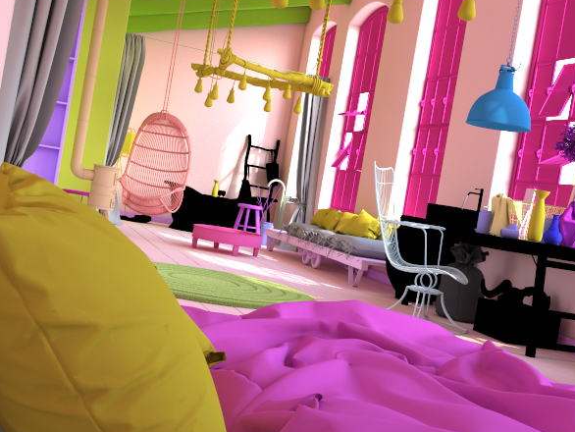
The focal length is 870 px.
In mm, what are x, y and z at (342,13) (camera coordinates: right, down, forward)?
(853, -3128, 13419)

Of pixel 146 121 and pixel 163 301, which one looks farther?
pixel 146 121

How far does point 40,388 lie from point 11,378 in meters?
0.06

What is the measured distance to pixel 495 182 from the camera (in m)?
8.47

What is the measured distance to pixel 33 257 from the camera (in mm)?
1374

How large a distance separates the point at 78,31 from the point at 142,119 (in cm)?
565

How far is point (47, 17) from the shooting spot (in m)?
4.44

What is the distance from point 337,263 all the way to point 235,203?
2.45m

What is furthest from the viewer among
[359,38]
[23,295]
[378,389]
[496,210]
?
[359,38]

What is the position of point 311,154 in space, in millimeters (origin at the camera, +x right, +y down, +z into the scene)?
(367, -946, 13423)

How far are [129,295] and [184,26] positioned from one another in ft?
43.9

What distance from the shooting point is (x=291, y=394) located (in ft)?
7.23

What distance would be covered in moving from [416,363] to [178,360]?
1.42 metres

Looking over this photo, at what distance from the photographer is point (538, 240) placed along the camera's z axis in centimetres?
659

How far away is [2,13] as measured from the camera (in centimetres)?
340

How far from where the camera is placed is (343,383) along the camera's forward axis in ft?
7.99

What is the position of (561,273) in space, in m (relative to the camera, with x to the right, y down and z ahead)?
(2.23, 0.47, 7.20)

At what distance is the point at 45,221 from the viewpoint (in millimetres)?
1484

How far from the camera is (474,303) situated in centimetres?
773

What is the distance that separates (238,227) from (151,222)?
5.25ft

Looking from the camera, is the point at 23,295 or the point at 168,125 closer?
the point at 23,295

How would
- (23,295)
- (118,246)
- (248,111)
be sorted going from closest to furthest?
(23,295)
(118,246)
(248,111)

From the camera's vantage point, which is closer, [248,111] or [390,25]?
[390,25]
